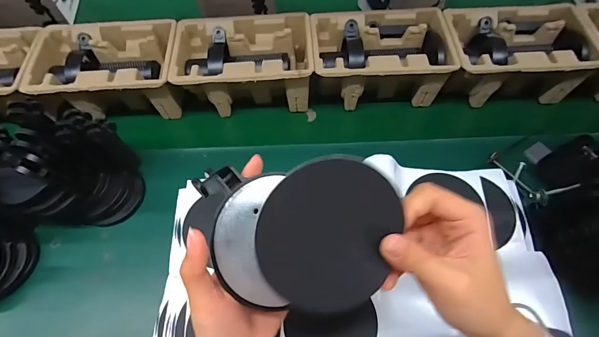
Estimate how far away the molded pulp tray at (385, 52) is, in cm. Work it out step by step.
Endpoints: (313, 58), (458, 59)
Physical span ≈ 25.4 cm
Apparent span = sqrt((458 - 313)^2 + (59 - 58)^2) = 145 px
Focal length ≈ 340 px
Distance = focal length * physical span / apparent span = 340 * 25.4 / 145 = 59.6 cm
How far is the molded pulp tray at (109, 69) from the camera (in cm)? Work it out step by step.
Endpoints: (18, 89), (179, 89)
Physical span ≈ 28.3 cm
Apparent span = 179 - 18 = 161 px
Distance = focal length * physical span / apparent span = 340 * 28.3 / 161 = 59.8 cm
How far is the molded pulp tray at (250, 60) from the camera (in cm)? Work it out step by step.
Endpoints: (169, 68), (314, 68)
Physical span ≈ 25.3 cm
Apparent span = 314 - 169 = 145 px
Distance = focal length * physical span / apparent span = 340 * 25.3 / 145 = 59.3 cm
